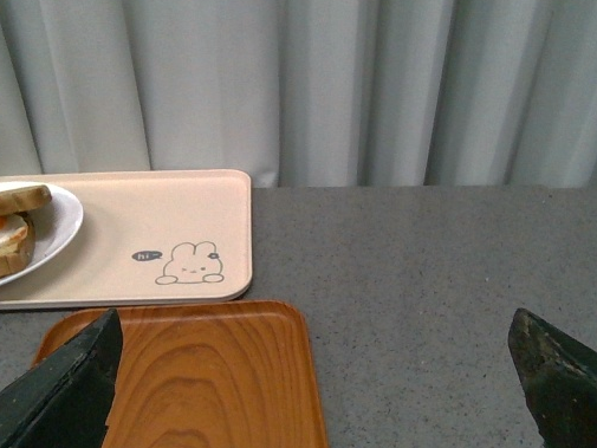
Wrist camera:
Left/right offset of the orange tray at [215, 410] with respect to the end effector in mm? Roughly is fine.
left: 47 mm
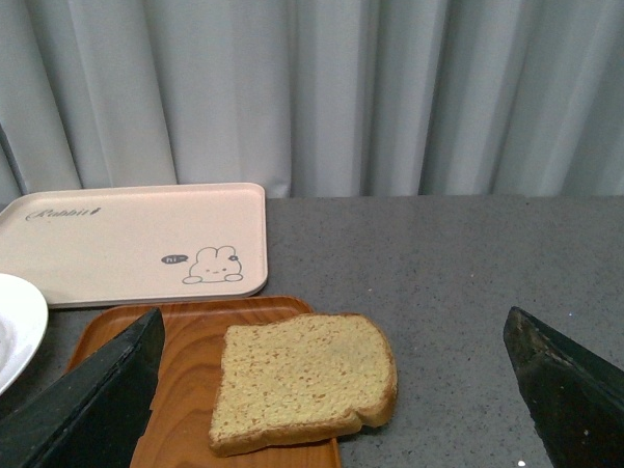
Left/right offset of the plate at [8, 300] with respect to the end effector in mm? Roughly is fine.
left: 297 mm
